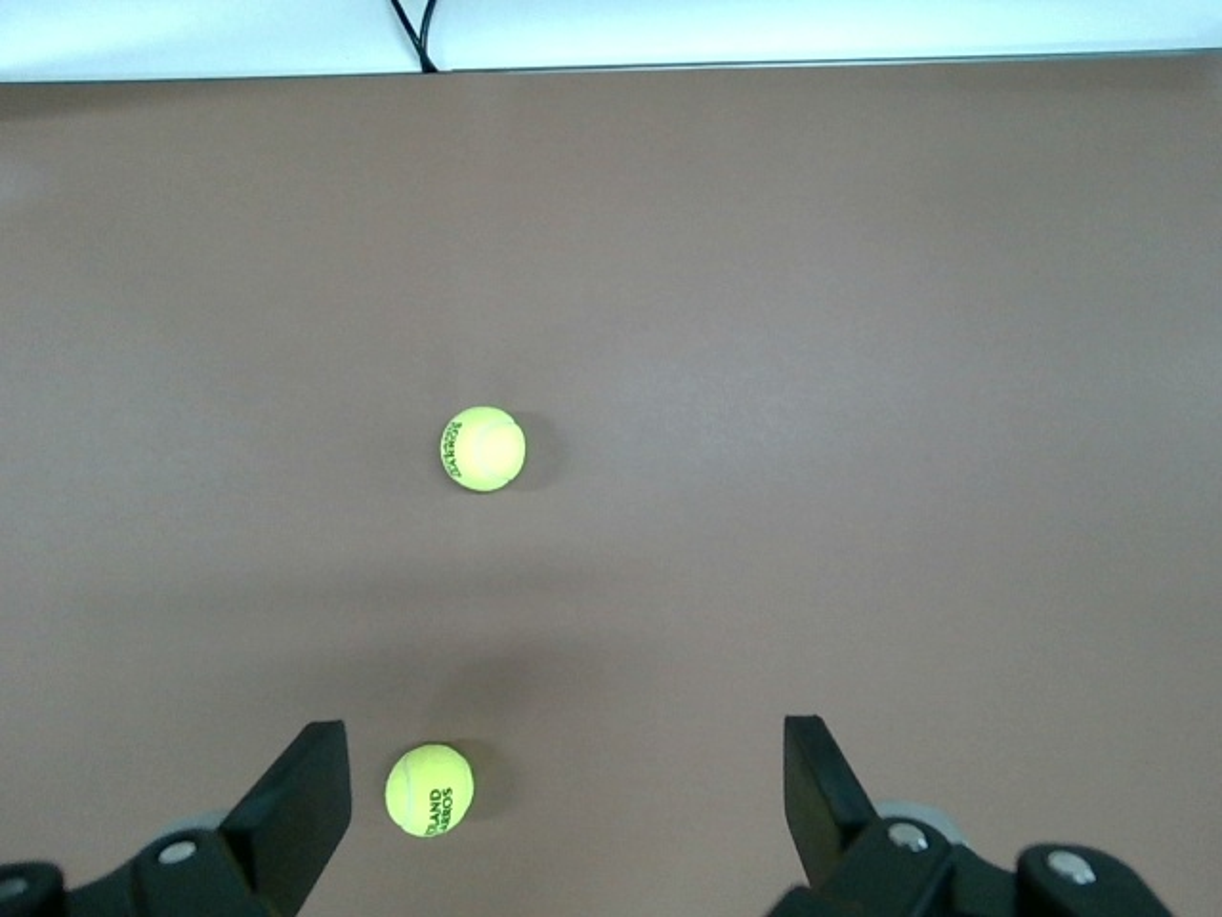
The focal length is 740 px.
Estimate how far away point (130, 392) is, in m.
0.623
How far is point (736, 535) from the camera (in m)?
0.626
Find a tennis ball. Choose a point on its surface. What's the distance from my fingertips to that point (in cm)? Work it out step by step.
Where the fingertips would meet: at (566, 730), depth ≈ 16.4 cm
Tennis ball: at (430, 784), depth ≈ 56.2 cm
Ahead = object depth − fingertip depth = 56.2 − 16.4 = 39.8 cm
Right of the fingertips ≈ -13.1 cm
Down from the fingertips ≈ 18.7 cm
Total distance = √(ahead² + right² + down²) = √(39.8² + (-13.1)² + 18.7²) = 45.9 cm
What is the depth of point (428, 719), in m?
0.621
